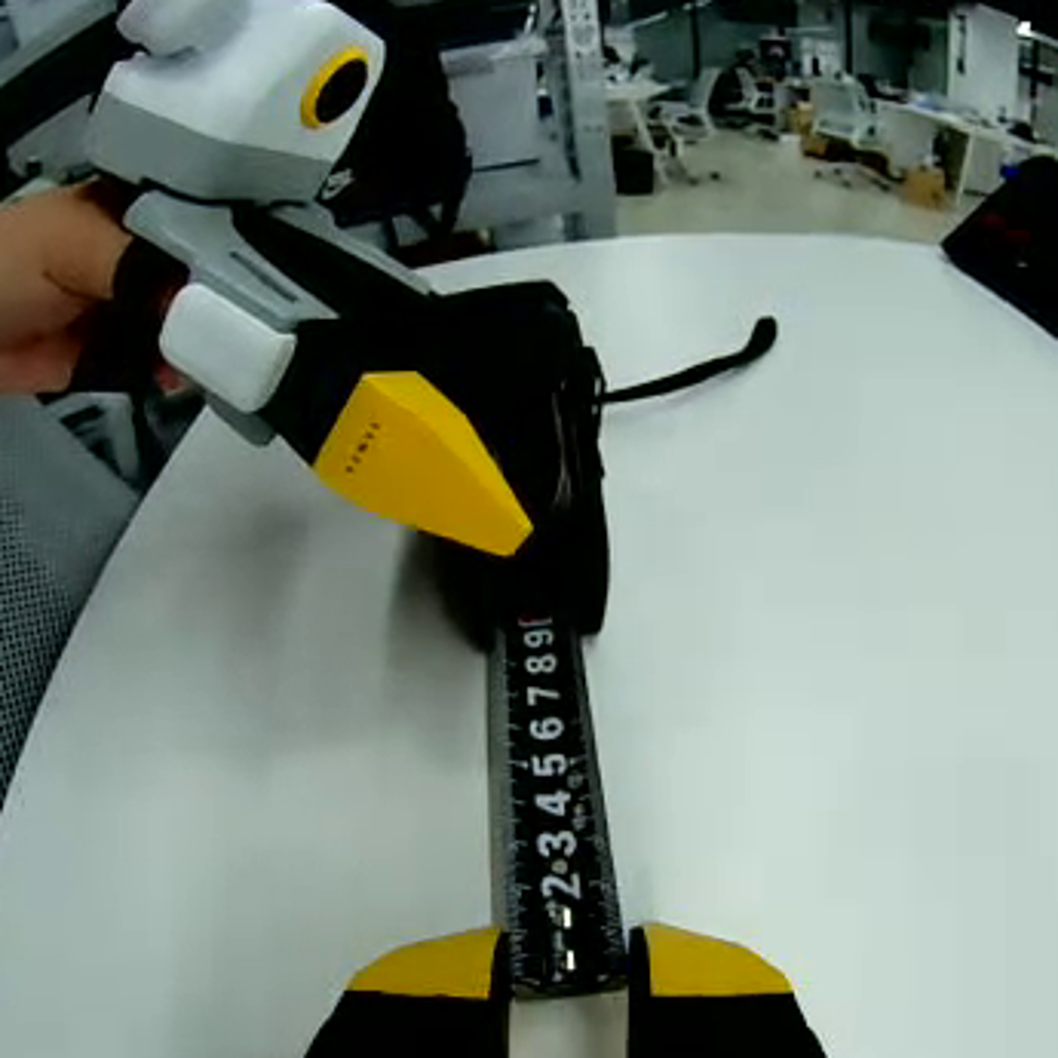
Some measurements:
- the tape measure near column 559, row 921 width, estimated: 22 millimeters
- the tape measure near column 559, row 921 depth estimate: 111 millimeters
